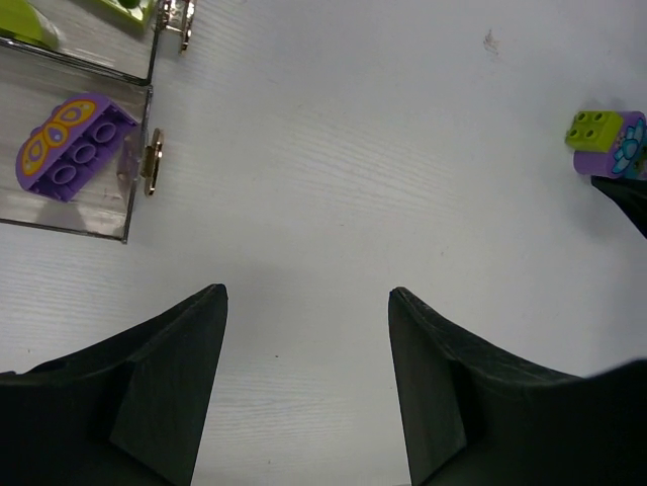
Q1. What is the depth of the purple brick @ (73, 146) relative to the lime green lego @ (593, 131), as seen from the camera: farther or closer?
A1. closer

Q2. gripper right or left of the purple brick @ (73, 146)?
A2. right

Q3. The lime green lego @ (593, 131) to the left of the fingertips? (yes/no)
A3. no

